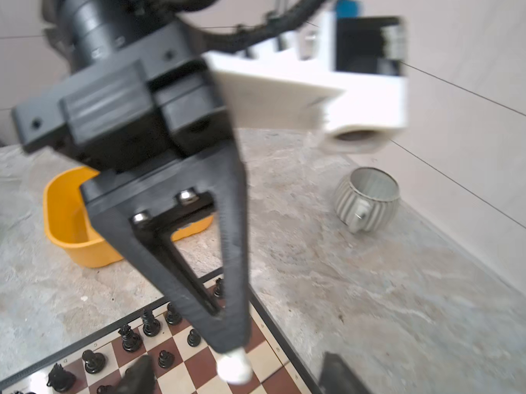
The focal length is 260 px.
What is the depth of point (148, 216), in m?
0.103
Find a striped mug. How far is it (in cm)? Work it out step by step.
Location: (359, 197)
Edges: (367, 167), (367, 230)
Size in the image = 230 − 167 = 63 px
Real size ≈ 10.8 cm
Depth = focal length × real size ÷ size in the image = 260 × 10.8 ÷ 63 = 44.6 cm
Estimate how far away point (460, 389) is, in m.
0.310
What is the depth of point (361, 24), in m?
0.107
